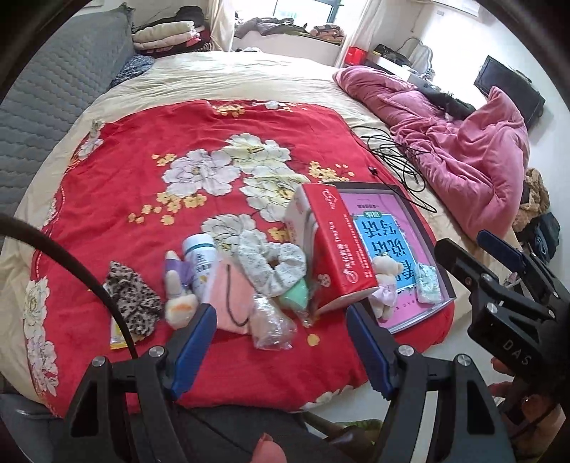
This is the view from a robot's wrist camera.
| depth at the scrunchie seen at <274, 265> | 311 millimetres. |
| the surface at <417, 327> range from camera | 326 millimetres. |
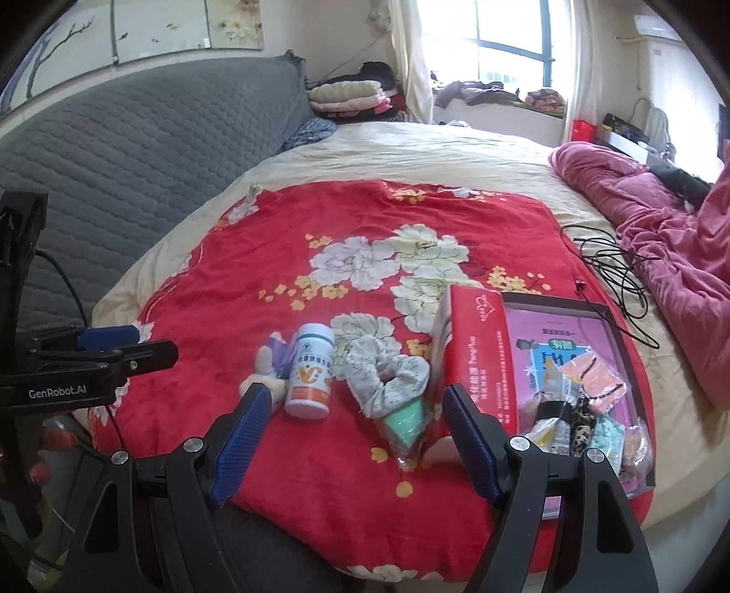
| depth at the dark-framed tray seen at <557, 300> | 357 millimetres. |
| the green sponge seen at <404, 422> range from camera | 253 millimetres. |
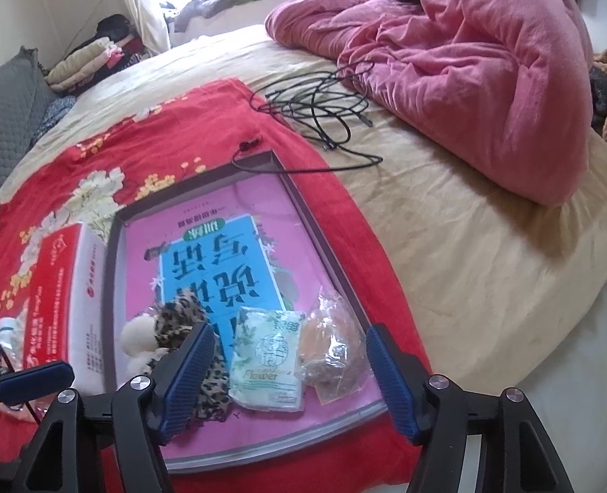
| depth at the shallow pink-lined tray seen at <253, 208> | 310 millimetres. |
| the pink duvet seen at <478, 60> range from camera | 238 millimetres. |
